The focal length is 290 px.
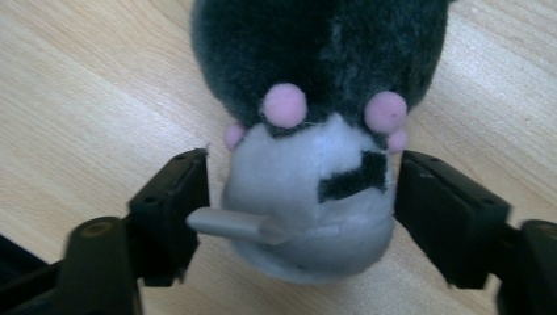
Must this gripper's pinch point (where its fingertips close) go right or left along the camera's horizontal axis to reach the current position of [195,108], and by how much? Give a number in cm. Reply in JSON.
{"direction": "left", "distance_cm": 4.3}

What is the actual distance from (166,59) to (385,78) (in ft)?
0.291

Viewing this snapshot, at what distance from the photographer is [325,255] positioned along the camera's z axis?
0.069 meters

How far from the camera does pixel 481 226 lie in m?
0.061

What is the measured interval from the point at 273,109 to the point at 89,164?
105mm

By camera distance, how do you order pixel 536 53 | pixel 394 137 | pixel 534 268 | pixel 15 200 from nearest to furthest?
pixel 534 268 < pixel 394 137 < pixel 536 53 < pixel 15 200

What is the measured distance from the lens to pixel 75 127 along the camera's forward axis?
4.88 inches

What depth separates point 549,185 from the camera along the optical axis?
11.0cm

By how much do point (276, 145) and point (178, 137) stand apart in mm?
74

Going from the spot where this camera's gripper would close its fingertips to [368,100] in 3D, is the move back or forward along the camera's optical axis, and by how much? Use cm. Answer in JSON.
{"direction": "back", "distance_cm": 4.4}

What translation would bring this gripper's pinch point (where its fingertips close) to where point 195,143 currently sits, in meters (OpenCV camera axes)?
(-0.044, -0.012, 0.008)

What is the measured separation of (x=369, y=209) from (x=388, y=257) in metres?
0.070

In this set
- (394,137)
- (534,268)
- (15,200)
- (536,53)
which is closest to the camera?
(534,268)

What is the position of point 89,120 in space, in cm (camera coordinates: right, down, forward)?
(-8.1, -1.6, 12.3)

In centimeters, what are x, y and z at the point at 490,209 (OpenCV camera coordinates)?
(4.5, 1.1, 6.0)

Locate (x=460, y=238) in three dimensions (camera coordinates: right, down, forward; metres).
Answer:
(0.041, 0.018, 0.064)

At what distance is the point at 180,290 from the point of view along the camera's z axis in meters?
0.132

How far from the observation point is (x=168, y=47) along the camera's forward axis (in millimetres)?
115

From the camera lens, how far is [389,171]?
64mm

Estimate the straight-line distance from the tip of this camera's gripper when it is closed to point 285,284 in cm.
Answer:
5.2

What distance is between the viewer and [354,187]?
0.196 ft

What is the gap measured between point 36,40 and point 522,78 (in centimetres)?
19.4

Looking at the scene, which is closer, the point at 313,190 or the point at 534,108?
the point at 313,190

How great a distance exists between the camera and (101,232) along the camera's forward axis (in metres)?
0.063

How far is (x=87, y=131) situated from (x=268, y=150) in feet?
0.339

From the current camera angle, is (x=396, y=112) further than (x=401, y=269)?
No

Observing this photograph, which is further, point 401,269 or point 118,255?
point 401,269
